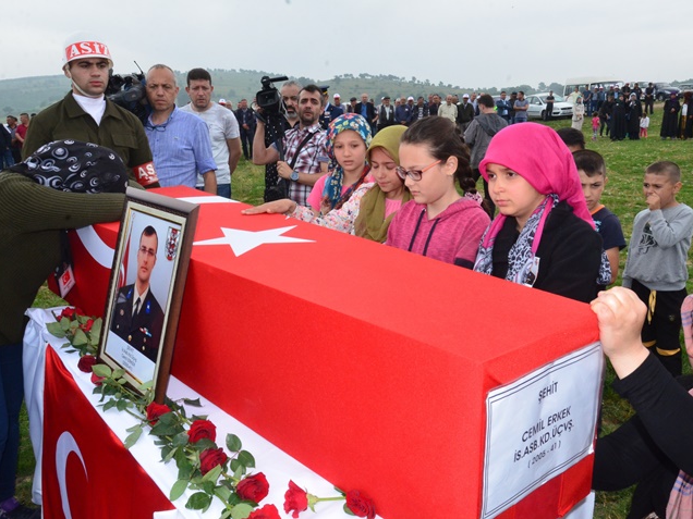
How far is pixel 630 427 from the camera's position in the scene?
5.39ft

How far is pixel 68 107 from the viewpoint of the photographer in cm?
319

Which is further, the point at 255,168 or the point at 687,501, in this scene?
the point at 255,168

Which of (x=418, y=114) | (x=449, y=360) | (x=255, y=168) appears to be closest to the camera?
(x=449, y=360)

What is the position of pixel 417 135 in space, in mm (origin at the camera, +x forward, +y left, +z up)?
(2191, -268, 466)

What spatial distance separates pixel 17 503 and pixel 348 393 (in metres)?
2.32

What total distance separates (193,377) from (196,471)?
1.46 feet

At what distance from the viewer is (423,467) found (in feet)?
3.41

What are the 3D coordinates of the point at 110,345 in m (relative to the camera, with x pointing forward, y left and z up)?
(1.88, 0.76, -0.28)

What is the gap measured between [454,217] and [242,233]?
2.59 feet

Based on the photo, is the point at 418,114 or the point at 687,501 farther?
the point at 418,114

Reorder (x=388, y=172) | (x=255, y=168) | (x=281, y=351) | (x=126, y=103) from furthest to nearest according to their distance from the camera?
(x=255, y=168), (x=126, y=103), (x=388, y=172), (x=281, y=351)

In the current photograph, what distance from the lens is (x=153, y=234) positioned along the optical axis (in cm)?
169

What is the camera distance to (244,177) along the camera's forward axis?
14420 millimetres

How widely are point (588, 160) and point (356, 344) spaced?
2.77 meters

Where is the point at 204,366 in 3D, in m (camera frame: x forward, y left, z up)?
(1.71, 0.41, -0.31)

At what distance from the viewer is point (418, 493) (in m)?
1.07

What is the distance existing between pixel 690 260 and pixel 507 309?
643 cm

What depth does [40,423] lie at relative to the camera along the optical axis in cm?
249

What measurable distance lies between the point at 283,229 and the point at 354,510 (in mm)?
1066

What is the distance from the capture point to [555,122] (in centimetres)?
2756

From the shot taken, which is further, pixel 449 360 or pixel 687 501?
pixel 687 501

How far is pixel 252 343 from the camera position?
1.43 meters
